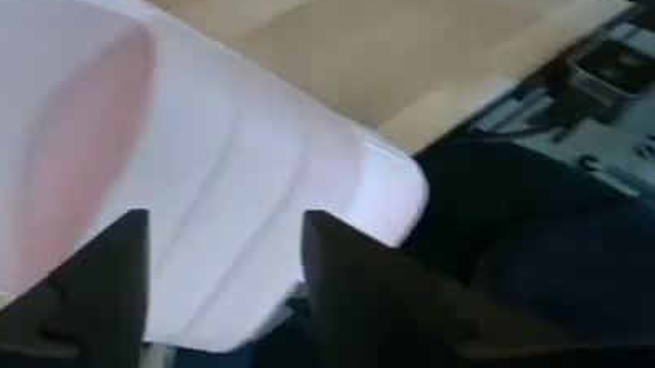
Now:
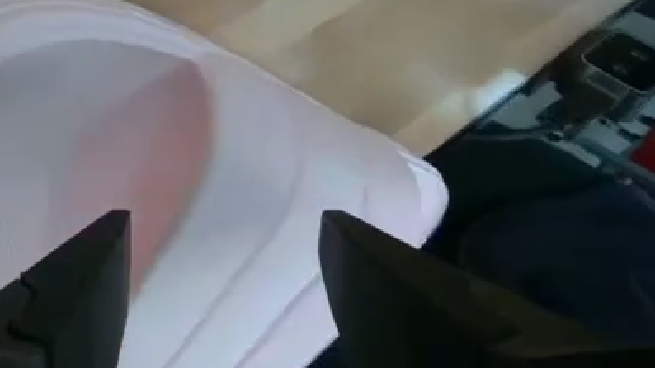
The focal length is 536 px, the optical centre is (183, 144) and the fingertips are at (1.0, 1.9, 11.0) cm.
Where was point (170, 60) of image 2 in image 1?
[120, 21]
